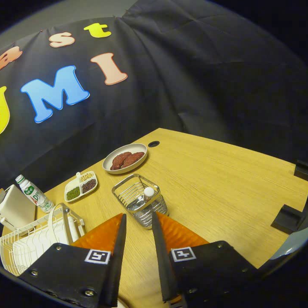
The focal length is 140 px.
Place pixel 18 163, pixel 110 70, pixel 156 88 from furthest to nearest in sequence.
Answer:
pixel 156 88 > pixel 110 70 > pixel 18 163

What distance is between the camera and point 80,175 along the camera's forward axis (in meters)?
0.561

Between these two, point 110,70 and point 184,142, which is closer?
point 184,142

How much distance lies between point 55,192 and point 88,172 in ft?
0.682

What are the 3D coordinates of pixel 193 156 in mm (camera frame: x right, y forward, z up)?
(138, 468, -7)

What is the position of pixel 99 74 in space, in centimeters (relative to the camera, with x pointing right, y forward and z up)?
(-31.8, 68.7, 57.6)

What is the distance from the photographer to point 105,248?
70 millimetres

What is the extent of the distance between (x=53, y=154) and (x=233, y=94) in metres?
1.053

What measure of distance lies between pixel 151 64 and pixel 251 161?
38.43 inches

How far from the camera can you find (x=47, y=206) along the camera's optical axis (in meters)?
0.370

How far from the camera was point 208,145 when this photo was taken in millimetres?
498

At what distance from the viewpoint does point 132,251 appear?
21.5 centimetres

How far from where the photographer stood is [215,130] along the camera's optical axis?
81.8 cm

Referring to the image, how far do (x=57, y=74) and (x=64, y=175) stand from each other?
0.708 meters

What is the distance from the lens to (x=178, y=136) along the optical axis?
664 millimetres

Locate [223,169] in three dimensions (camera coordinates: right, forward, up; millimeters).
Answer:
(191, 348, -46)

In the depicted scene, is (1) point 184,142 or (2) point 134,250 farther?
(1) point 184,142

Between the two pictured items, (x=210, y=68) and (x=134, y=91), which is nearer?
(x=210, y=68)

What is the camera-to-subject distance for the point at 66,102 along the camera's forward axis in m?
0.620

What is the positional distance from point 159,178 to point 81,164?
0.549 meters

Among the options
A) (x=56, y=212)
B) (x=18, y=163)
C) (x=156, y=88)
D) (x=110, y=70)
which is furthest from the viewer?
(x=156, y=88)

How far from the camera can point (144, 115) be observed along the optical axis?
0.906m

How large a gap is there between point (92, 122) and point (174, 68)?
0.671m
